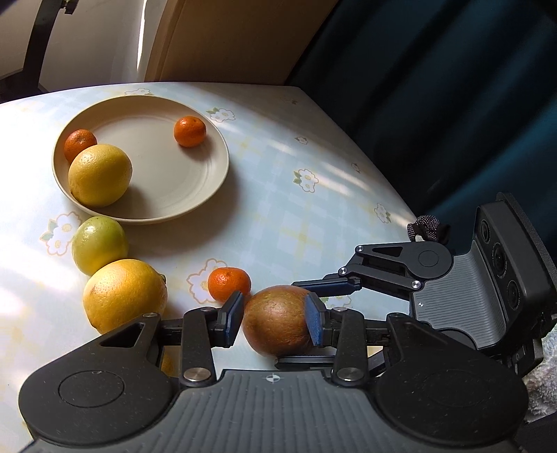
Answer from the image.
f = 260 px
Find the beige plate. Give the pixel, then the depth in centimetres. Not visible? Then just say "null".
x=195, y=194, 25 cm
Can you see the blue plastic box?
nope
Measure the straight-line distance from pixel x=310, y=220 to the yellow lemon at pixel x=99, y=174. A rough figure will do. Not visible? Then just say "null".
They're about 24 cm apart.
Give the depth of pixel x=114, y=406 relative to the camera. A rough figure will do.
Approximately 4 cm.
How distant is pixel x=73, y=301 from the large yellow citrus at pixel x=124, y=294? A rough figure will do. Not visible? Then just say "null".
Around 7 cm.
